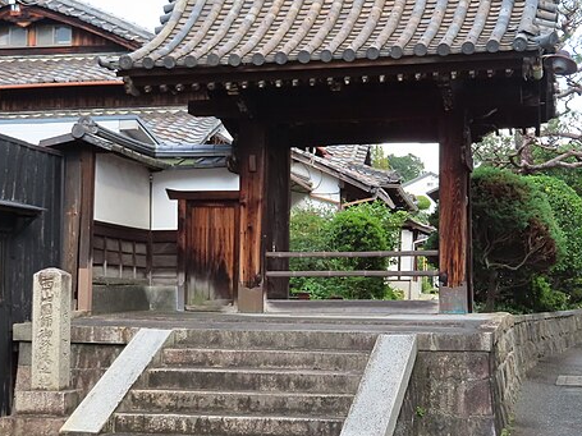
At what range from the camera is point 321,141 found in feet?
45.7

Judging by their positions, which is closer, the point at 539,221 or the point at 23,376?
the point at 23,376

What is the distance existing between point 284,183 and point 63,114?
8.74m

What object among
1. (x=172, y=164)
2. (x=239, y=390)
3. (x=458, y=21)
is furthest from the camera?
(x=172, y=164)

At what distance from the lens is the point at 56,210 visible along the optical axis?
39.6 ft

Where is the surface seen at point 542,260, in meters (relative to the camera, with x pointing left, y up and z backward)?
(-4.98, -0.83, -17.06)

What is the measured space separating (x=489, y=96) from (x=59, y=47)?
13.9 meters

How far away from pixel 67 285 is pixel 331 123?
5059 mm

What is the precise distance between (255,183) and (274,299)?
5.53 feet

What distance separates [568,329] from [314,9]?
1233cm

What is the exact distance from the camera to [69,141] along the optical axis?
1198 cm

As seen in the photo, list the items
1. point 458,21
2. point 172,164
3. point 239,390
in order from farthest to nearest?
1. point 172,164
2. point 458,21
3. point 239,390

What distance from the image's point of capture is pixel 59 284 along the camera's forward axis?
9412 millimetres

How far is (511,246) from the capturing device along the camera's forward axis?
16.8 meters

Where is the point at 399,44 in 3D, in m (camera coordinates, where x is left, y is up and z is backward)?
(-1.34, 2.14, -10.70)

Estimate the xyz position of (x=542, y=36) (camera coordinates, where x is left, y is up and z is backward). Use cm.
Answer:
(-286, 206, -980)

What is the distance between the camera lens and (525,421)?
34.2 ft

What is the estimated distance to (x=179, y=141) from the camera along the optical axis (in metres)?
17.2

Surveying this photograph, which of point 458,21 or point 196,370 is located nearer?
point 196,370

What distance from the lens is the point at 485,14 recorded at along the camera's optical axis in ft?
36.9

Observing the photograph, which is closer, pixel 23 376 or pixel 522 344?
pixel 23 376

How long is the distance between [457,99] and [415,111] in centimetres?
74

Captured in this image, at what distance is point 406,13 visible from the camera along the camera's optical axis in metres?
12.0
